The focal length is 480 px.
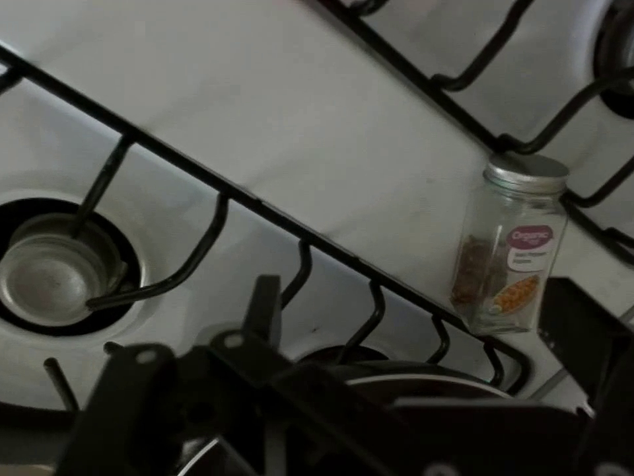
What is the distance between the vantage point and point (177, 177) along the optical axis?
0.284 metres

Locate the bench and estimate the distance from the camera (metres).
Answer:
(315, 125), 0.263 metres

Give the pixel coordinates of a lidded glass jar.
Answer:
[486, 277]

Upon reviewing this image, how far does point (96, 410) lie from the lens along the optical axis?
91 mm

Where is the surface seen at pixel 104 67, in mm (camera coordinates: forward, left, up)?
(236, 103, 83)

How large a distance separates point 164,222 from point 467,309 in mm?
196

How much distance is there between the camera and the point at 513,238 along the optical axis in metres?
0.263

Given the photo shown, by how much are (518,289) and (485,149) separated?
0.084 m

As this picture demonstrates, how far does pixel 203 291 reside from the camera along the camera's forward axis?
32.8 cm

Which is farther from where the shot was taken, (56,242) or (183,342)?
(183,342)

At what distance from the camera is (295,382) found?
92mm

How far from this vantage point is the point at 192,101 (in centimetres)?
24.9

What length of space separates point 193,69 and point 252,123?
3.9 cm

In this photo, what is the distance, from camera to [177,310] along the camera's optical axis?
33.4 centimetres

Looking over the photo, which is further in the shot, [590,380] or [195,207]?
[195,207]

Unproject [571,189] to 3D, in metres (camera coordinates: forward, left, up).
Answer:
(0.325, -0.171, 0.033)

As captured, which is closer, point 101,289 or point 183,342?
point 101,289

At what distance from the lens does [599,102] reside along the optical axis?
11.97 inches

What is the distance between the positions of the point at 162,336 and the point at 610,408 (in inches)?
12.11
